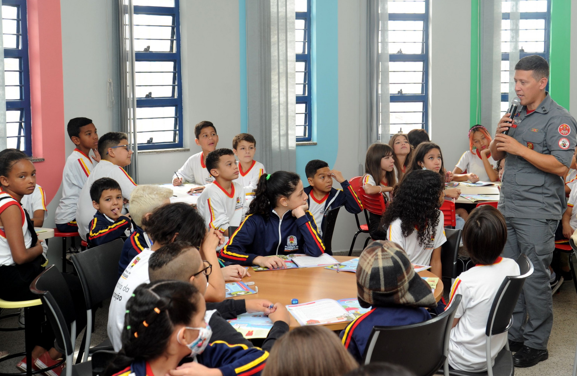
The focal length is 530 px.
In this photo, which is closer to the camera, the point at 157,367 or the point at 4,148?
the point at 157,367

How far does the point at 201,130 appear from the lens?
531cm

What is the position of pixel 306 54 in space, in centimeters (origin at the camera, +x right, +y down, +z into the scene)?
(21, -158, 635)

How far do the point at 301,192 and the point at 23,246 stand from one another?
63.5 inches

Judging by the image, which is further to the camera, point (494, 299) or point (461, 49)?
point (461, 49)

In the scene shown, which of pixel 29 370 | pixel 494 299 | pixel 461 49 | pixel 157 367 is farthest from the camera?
pixel 461 49

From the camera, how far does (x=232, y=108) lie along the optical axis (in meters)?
5.89

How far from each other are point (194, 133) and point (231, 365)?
14.7 feet

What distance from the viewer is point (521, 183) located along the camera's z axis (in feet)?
10.4

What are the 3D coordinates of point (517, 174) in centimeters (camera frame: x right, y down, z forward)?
(137, -8, 319)

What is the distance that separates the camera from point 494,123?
6.62 metres

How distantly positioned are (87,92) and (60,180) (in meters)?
0.88

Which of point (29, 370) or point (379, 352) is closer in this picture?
point (379, 352)

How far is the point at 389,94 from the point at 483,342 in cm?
436

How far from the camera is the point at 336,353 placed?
110cm

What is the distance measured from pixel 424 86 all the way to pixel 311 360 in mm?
6215

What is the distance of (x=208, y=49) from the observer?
18.7ft

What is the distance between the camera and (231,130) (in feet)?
19.3

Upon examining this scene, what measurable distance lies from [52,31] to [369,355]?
455cm

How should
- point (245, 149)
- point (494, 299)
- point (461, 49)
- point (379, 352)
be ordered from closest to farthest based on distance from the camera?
point (379, 352) → point (494, 299) → point (245, 149) → point (461, 49)

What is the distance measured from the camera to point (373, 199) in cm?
464

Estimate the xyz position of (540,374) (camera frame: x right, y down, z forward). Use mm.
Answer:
(1453, 1078, 3072)

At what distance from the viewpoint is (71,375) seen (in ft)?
6.84
